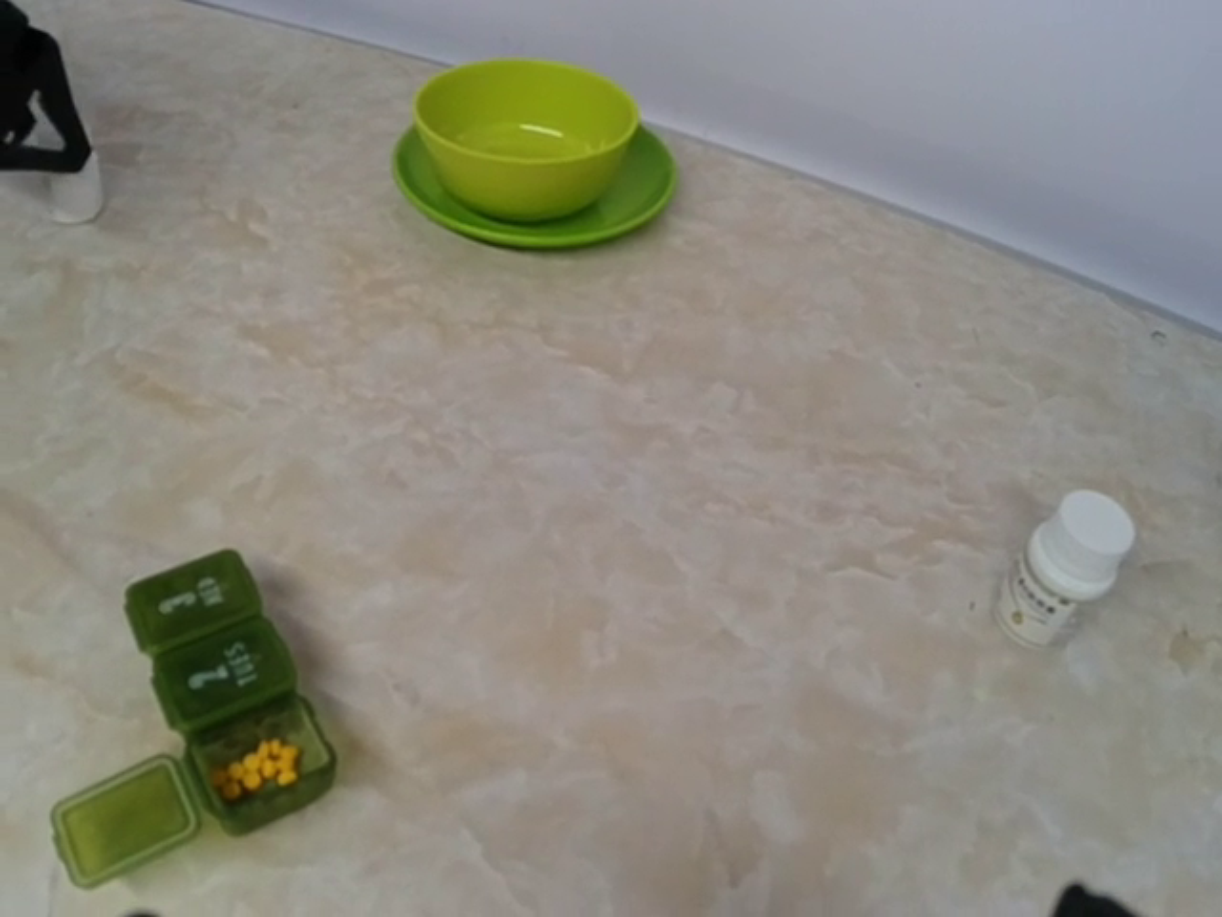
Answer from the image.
**Which is nearer in depth, the white bottle seen at 1075,553 or the green plate seen at 638,195? Use a full sentence.**
Of the white bottle seen at 1075,553 and the green plate seen at 638,195, the one in front from the camera's view is the white bottle.

**I'm about to grab the white bottle seen at 1075,553. How wide is it? Roughly is fine. Use a full sentence.**
The breadth of the white bottle seen at 1075,553 is about 3 cm.

**Find the real distance, not the image one, between the white bottle seen at 1075,553 and the green plate seen at 638,195. Roughly is fine. Use a full sentence.**
The distance separating the white bottle seen at 1075,553 and the green plate seen at 638,195 is roughly 29 cm.

